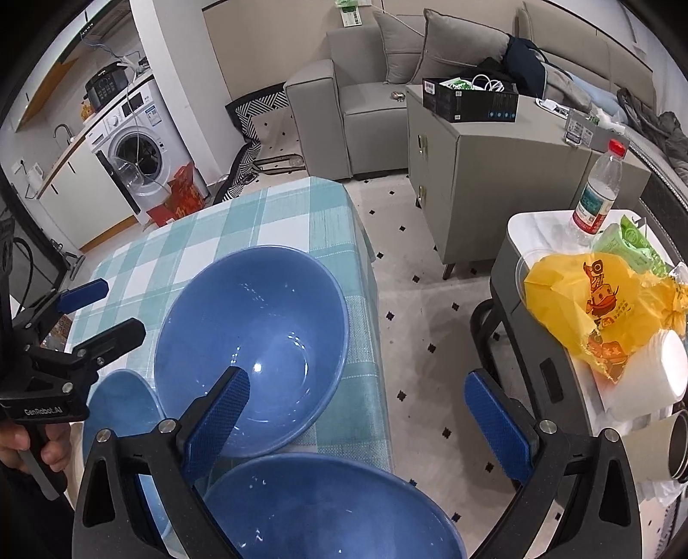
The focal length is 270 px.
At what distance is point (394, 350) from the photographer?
70.8 cm

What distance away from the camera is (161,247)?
0.40 m

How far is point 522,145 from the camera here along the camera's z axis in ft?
1.23

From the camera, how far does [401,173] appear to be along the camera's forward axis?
1.13 metres

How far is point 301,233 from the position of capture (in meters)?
0.34

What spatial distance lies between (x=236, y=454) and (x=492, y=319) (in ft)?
1.93

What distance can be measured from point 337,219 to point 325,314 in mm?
193

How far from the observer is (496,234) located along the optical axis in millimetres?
583

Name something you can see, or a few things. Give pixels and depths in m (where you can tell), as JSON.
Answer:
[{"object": "yellow bag", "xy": [589, 310]}, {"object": "side cart", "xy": [541, 232], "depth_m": 0.407}, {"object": "water bottle", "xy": [597, 193]}]

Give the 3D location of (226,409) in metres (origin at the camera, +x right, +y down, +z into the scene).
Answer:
(-0.050, 0.043, 0.086)

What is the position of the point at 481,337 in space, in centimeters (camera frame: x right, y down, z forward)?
(33.0, 10.6, 63.7)

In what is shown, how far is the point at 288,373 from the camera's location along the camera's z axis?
0.744 ft

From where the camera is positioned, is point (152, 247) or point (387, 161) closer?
point (152, 247)

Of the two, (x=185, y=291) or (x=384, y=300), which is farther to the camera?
(x=384, y=300)

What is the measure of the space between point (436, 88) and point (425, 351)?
641 mm

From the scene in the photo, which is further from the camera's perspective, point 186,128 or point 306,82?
point 186,128

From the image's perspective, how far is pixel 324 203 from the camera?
1.228 ft

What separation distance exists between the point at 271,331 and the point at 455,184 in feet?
1.46
